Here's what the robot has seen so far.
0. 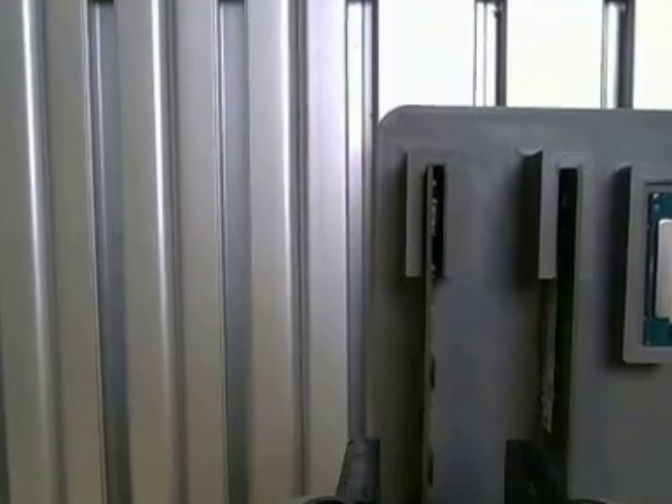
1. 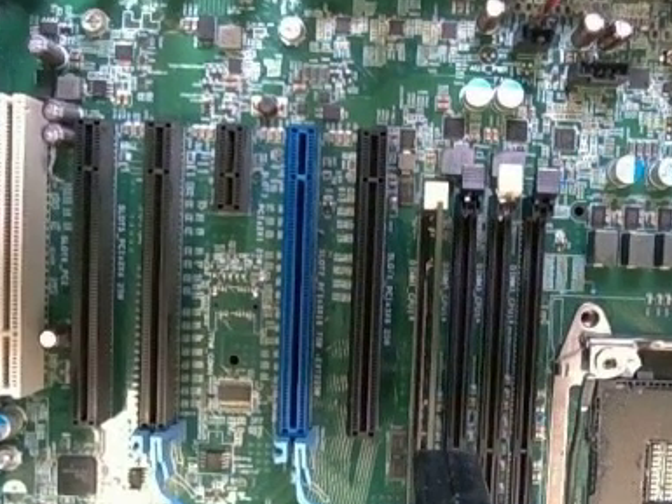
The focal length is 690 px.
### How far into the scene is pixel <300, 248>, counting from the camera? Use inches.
Approx. 8.0 in

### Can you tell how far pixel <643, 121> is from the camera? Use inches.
Approx. 8.0 in

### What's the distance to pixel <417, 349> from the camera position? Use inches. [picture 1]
Approx. 8.2 in

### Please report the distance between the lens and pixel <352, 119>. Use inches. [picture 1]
Approx. 8.2 in

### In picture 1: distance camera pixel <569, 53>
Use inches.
Approx. 8.0 in

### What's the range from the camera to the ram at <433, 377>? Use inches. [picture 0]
Approx. 7.8 in

